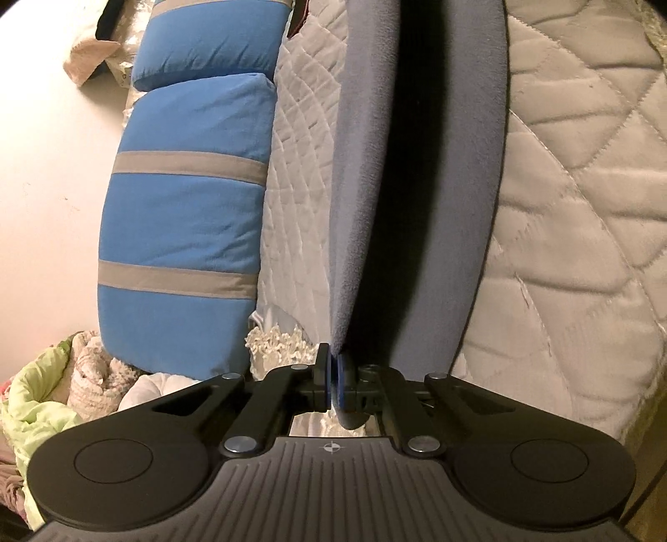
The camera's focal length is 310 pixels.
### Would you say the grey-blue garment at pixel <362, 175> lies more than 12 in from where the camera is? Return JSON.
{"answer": false}

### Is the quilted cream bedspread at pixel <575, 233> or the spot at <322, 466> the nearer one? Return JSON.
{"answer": "spot at <322, 466>"}

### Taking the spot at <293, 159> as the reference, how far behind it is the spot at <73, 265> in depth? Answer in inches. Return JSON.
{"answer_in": 12.1}

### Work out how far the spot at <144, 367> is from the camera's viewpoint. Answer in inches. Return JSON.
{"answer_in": 19.6}

